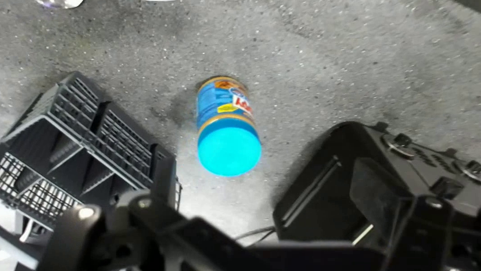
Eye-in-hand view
Prompt: Give me the width of the lid, please. Measure in mm.
Response: approximately 70mm

